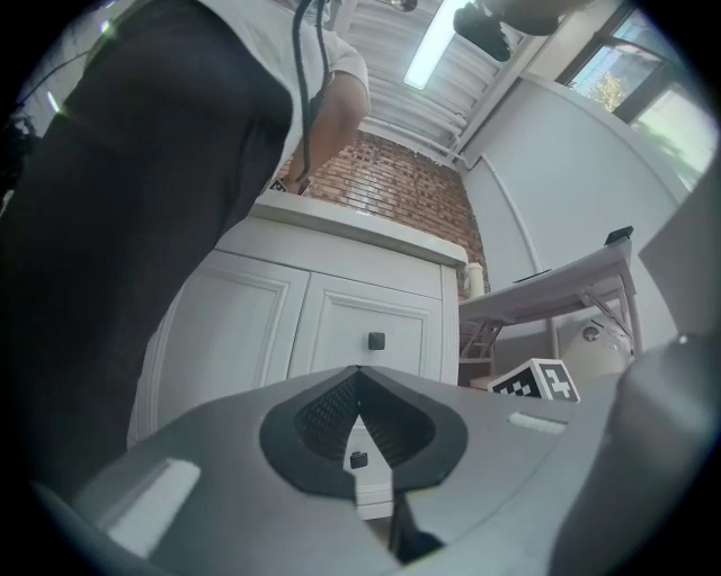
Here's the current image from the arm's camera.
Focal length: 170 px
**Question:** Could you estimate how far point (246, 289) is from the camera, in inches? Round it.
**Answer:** approx. 11 inches

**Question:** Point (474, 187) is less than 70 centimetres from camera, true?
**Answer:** no

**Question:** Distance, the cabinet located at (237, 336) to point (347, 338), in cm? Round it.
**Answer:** approx. 19 centimetres

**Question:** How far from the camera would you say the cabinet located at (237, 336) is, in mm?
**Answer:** approx. 243 millimetres

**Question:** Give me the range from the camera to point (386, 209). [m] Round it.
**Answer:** approx. 1.08 metres

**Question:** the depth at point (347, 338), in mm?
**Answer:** approx. 293 millimetres

